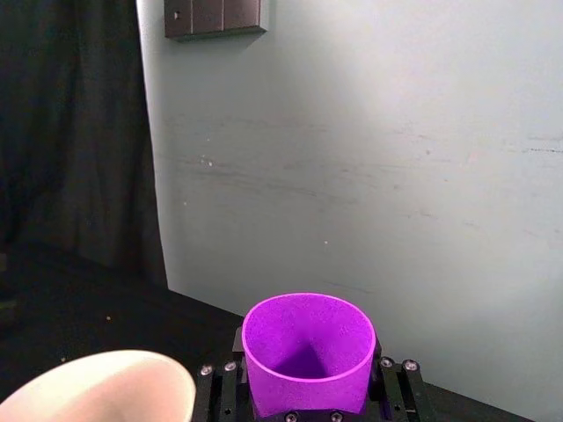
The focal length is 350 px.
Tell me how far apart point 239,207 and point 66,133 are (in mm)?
448

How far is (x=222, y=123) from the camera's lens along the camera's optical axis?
2.742 feet

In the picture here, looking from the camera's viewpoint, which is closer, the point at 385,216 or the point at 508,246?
the point at 508,246

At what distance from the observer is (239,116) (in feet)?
2.654

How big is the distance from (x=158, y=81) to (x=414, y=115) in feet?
2.154

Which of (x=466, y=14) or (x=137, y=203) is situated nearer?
(x=466, y=14)

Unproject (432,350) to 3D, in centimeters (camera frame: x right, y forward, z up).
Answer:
(30.5, 69.3, -28.0)

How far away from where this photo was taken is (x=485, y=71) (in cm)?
56.3

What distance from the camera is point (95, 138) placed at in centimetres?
85.3

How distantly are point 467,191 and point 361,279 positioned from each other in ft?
0.892

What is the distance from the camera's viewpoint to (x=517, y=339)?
0.614 meters

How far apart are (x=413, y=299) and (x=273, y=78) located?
1.798 ft

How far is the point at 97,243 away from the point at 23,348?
504 millimetres

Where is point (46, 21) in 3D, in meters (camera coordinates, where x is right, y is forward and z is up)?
(-0.511, 0.747, 0.414)

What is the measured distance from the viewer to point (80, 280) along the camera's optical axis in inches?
23.54

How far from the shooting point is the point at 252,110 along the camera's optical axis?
2.589ft

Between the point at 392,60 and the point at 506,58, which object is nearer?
the point at 506,58

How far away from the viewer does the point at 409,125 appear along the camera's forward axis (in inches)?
24.99

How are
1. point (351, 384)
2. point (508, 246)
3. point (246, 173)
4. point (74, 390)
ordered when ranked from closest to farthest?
point (351, 384), point (74, 390), point (508, 246), point (246, 173)

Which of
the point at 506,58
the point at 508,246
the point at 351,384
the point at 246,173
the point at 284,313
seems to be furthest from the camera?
the point at 246,173

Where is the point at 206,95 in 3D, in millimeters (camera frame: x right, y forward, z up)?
(-183, 846, 285)

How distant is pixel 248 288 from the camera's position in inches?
35.03

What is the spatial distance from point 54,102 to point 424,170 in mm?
819
